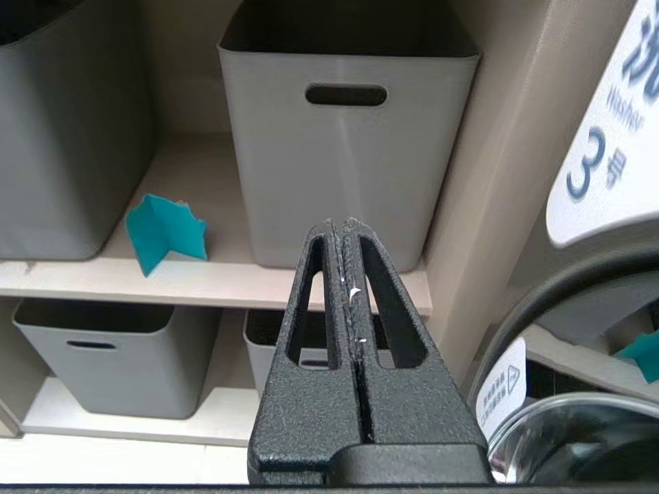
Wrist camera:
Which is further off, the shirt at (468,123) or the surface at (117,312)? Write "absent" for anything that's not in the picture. absent
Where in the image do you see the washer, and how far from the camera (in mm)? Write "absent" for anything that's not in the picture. (637,136), 214 millimeters
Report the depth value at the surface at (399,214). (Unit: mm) 545 millimeters.
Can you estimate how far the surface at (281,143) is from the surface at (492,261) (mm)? 247 millimeters.
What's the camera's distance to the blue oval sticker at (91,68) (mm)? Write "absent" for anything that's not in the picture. absent
